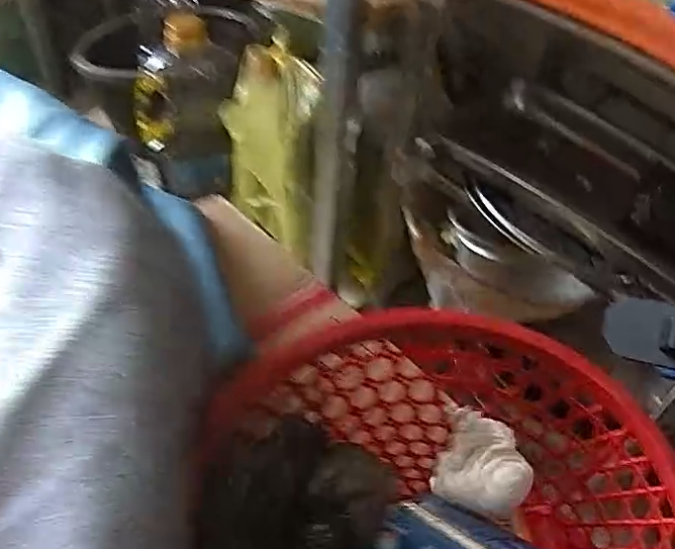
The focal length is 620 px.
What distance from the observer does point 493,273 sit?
613 millimetres

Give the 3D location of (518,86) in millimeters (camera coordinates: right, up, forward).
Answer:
(201, 211, 643)

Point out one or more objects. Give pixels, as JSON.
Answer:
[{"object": "red mesh plastic basket", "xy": [619, 425]}]

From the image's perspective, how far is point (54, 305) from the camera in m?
0.207

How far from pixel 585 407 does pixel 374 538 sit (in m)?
0.125

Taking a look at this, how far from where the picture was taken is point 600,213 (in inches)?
21.16

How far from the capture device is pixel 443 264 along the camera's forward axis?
0.637 meters

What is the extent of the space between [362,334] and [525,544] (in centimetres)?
12.8

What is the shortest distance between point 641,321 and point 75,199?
0.212 metres

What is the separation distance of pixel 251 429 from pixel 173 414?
0.221 ft

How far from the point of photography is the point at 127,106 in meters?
0.848

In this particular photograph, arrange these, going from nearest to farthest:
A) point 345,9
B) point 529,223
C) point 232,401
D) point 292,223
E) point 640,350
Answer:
point 640,350 < point 232,401 < point 345,9 < point 529,223 < point 292,223

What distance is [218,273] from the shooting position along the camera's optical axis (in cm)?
46.4

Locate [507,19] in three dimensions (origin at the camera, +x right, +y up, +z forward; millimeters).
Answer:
(253, 375, 827)

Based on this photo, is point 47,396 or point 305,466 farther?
point 305,466

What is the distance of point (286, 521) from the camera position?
24.4 centimetres

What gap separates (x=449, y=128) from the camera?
0.554m

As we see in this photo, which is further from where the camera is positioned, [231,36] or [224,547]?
[231,36]
